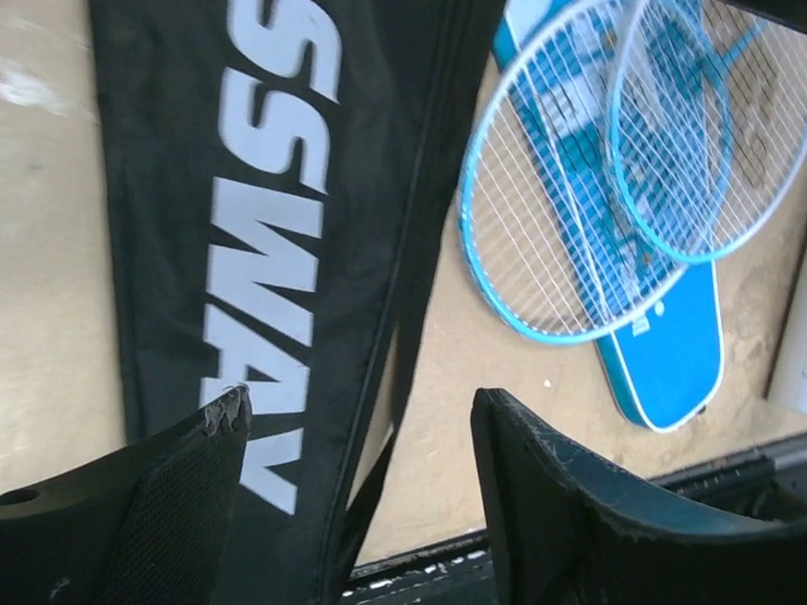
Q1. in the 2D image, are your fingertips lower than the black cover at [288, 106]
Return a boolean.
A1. True

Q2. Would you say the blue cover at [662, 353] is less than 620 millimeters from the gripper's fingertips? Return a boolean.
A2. True

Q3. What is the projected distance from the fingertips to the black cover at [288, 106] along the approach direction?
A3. Roughly 5.8 inches

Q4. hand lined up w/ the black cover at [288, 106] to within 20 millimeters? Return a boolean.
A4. False

